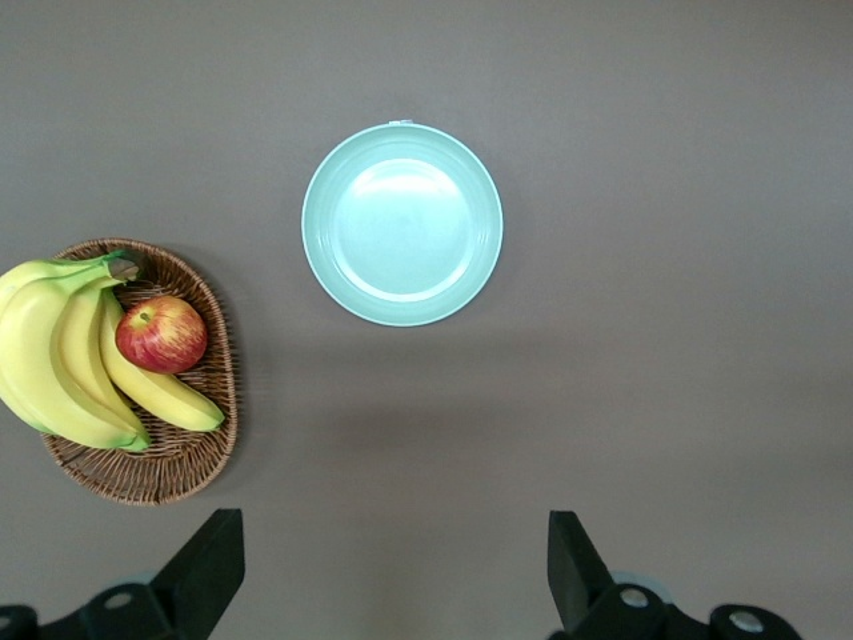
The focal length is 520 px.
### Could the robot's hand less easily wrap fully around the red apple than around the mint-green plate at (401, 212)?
No

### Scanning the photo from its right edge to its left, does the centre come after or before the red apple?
Before

